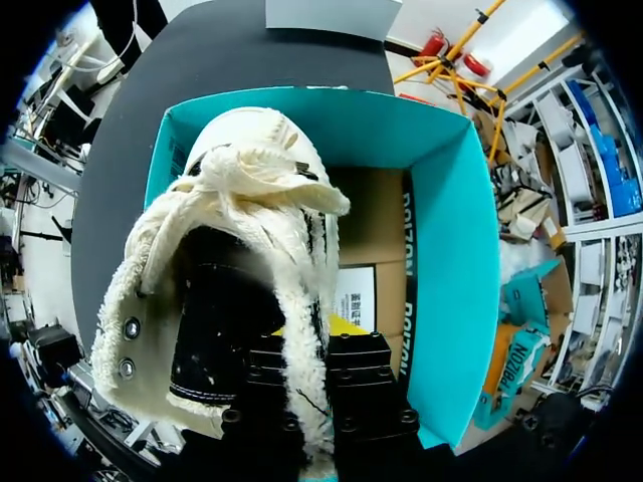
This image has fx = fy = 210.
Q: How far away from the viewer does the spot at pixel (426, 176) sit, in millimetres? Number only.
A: 241
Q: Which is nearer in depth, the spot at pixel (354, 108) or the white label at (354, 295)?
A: spot at pixel (354, 108)
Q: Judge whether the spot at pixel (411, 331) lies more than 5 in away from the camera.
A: yes
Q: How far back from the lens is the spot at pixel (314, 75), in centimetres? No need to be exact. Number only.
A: 30
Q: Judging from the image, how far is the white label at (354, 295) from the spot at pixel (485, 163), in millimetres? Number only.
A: 227
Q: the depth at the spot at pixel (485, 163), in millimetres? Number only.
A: 150
